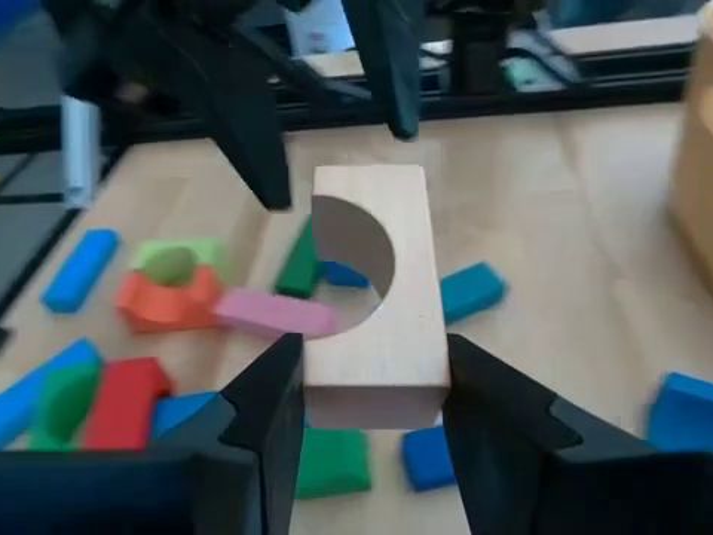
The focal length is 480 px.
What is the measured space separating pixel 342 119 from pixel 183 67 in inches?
12.64

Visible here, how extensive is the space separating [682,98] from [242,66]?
41.3 cm

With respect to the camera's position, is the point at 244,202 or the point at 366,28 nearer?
the point at 366,28

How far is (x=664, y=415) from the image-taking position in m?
0.225

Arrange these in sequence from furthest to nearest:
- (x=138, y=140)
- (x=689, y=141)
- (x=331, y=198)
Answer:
(x=138, y=140) > (x=689, y=141) > (x=331, y=198)

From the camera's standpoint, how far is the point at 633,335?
27.3 cm

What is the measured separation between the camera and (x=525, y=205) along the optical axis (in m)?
0.360

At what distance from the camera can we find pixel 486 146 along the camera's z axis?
1.380ft

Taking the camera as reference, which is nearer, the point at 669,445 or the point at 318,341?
the point at 318,341

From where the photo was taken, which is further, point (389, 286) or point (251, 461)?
point (389, 286)

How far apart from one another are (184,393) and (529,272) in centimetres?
22.5

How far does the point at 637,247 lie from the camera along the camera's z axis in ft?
1.045

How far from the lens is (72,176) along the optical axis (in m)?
0.432

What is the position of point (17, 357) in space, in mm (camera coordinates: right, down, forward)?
(-230, 61, 310)

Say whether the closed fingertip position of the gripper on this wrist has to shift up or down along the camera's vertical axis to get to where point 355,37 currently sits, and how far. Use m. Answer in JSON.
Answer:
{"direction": "up", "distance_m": 0.083}

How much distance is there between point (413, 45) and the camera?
0.143m

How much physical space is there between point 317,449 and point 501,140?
31.3 centimetres

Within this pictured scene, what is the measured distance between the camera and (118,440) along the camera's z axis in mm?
228

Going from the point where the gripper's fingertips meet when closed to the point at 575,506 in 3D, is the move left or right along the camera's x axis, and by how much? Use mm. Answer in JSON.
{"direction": "right", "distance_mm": 21}

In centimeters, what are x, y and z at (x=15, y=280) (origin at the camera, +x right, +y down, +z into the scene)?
(-27.2, 1.0, 36.6)

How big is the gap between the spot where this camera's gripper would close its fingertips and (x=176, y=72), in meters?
0.118

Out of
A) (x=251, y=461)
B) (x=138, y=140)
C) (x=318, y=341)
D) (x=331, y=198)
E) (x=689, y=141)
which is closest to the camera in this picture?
(x=251, y=461)

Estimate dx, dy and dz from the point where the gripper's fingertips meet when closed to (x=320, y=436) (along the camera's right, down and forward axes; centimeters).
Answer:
(-2.2, 6.2, 12.1)

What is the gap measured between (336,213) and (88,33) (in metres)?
0.125

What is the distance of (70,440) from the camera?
0.251 m

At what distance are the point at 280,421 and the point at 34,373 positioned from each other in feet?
0.918

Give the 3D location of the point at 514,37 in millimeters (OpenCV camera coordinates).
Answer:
(149, -218, 465)
